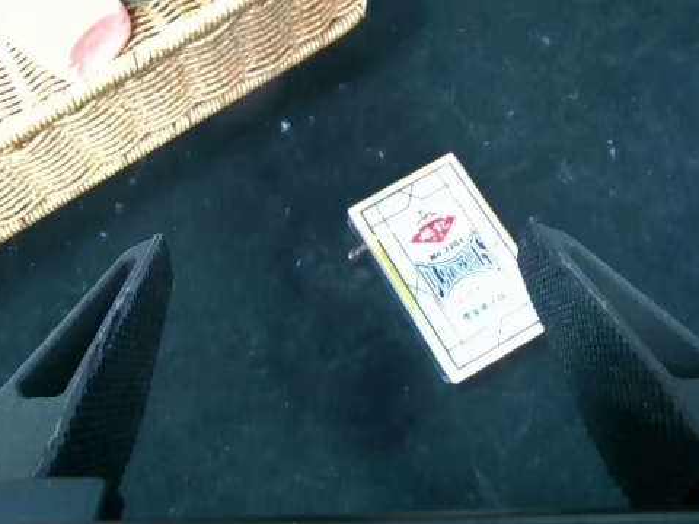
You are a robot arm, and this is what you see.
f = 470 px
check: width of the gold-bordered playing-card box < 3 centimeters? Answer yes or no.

no

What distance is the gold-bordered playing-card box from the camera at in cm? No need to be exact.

23 centimeters

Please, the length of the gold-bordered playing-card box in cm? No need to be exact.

10 centimeters

